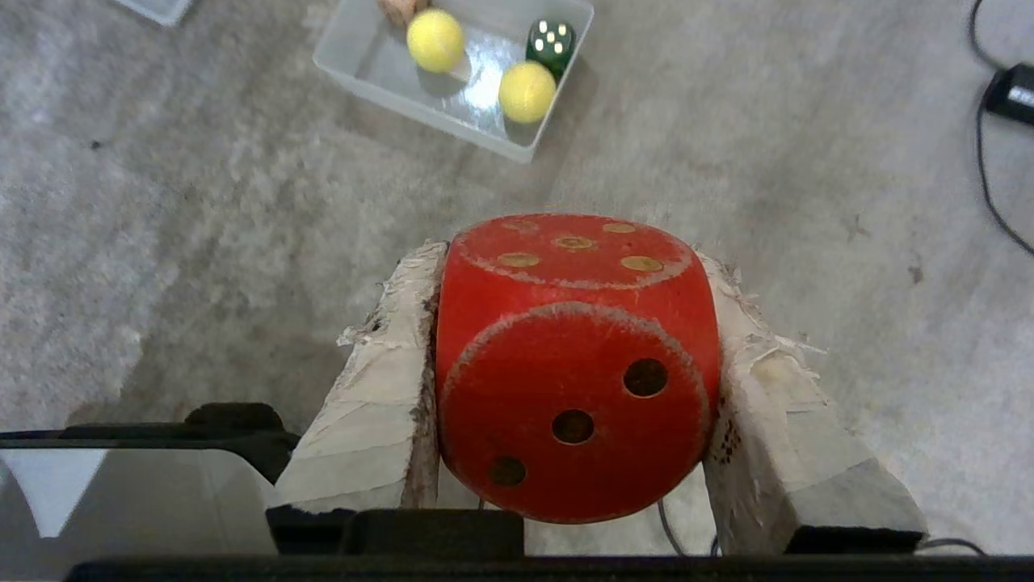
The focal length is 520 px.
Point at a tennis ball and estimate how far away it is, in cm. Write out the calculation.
Pixel: (436, 31)
Endpoints: (407, 40), (464, 40)
Size in pixels = 464 - 407 = 57 px
Physical size ≈ 6.3 cm
Distance from the camera = focal length · physical size / size in pixels = 520 · 6.3 / 57 = 57.5 cm
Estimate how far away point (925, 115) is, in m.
0.599
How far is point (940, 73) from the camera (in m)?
0.603
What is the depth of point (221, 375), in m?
0.614
